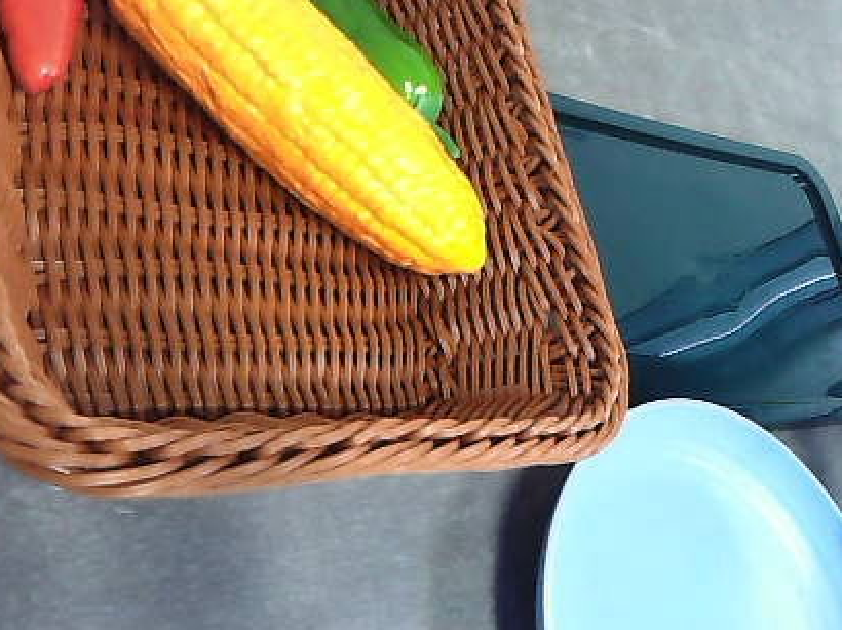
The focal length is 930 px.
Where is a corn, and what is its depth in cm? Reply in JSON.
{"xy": [296, 99], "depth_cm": 27.8}
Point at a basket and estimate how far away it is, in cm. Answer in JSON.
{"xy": [253, 429], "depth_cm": 22.0}
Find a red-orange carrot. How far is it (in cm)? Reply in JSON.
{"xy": [42, 11], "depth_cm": 25.9}
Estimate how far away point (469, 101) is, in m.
0.345
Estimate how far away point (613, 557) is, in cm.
36.2
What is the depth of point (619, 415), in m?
0.304
